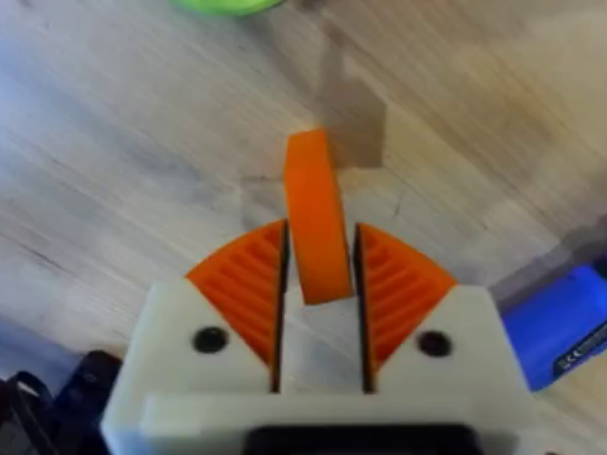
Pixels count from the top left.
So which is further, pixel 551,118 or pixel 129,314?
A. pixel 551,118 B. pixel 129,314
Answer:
B. pixel 129,314
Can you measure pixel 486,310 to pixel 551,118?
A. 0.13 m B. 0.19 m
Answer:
A. 0.13 m
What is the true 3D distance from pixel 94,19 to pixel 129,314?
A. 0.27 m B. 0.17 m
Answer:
B. 0.17 m
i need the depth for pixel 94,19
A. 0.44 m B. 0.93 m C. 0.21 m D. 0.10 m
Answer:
C. 0.21 m
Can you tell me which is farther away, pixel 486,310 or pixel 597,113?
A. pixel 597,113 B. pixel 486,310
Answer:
A. pixel 597,113
